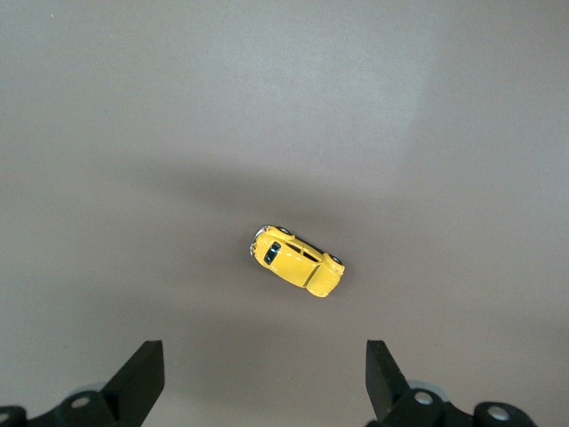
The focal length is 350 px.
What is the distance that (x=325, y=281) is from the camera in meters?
0.383

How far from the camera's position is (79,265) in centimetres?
40.6

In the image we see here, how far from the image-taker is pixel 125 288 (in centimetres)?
41.4

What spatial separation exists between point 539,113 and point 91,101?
477 millimetres

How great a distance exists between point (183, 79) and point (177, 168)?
0.306 ft

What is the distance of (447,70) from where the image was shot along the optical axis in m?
0.354

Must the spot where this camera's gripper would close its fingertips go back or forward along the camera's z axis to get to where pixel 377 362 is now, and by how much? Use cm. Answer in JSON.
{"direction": "back", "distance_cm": 3.5}

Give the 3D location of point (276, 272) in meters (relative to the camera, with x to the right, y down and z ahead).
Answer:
(-0.012, 0.060, 0.376)

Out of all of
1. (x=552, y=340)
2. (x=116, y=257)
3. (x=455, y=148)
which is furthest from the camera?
(x=552, y=340)

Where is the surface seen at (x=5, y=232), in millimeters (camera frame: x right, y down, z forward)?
(-327, 18, 396)

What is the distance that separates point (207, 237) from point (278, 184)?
0.103 metres

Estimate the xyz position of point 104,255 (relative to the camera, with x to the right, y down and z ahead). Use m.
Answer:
(-0.215, 0.045, 0.404)

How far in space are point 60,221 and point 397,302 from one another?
40.9 centimetres

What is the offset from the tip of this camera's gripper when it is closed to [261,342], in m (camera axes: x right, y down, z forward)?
(-0.022, 0.096, 0.269)

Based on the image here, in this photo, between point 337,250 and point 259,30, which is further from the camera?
point 337,250

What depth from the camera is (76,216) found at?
392mm

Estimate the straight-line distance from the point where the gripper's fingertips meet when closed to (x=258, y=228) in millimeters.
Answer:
239

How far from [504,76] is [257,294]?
0.360m

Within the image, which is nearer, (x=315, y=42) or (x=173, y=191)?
(x=315, y=42)

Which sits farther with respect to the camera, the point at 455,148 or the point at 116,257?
the point at 116,257

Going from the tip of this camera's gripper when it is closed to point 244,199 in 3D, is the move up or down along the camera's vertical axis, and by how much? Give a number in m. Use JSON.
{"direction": "up", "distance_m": 0.082}

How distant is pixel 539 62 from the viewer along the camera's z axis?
0.352 meters

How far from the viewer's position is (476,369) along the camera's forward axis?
1.453 feet

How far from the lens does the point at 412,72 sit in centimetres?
35.4

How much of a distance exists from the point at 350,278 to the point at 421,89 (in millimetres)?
224

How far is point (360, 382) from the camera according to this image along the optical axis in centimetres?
44.8

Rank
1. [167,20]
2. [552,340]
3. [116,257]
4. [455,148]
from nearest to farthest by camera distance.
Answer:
1. [167,20]
2. [455,148]
3. [116,257]
4. [552,340]
